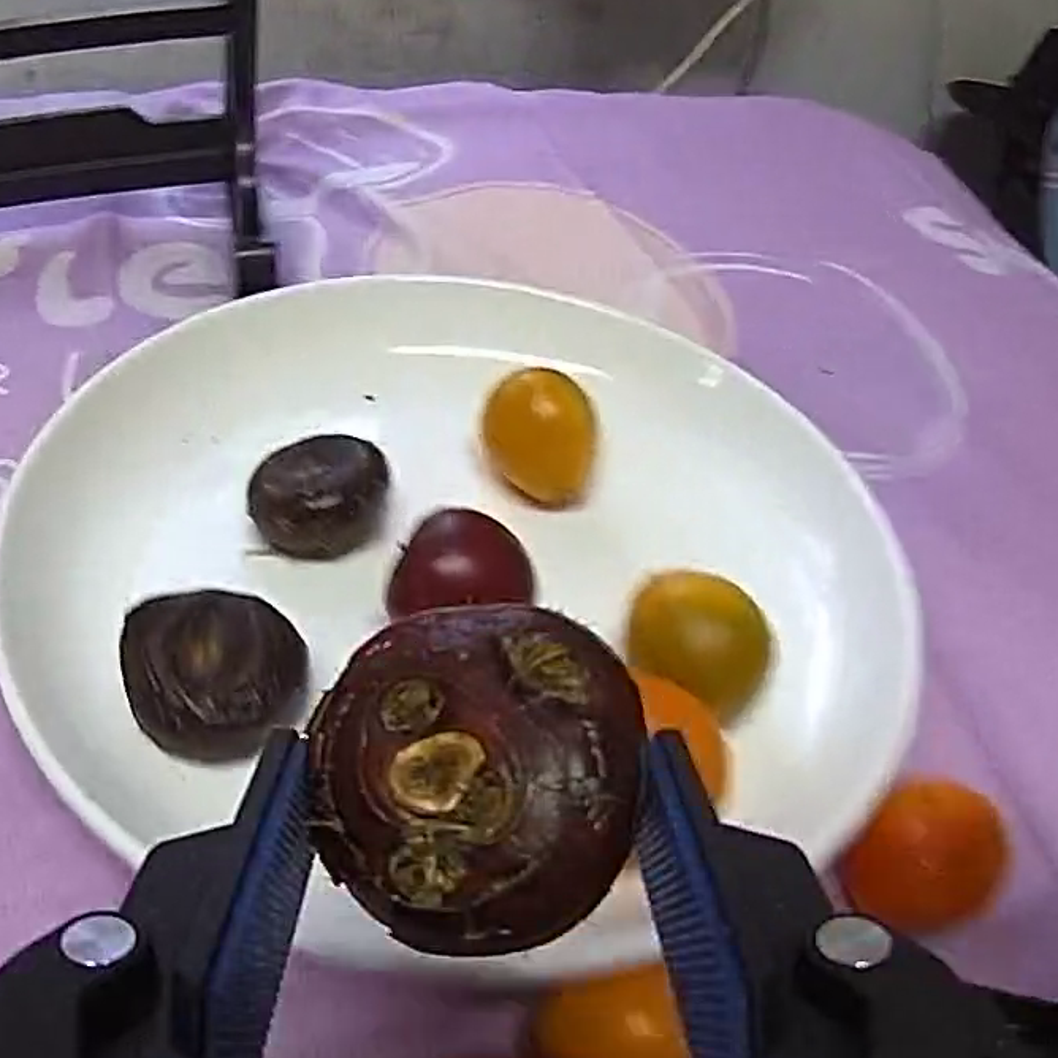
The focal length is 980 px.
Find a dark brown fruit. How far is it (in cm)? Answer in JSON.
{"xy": [482, 737], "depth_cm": 10.6}
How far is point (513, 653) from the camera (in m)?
0.113
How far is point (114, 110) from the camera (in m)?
0.383
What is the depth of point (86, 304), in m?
0.363
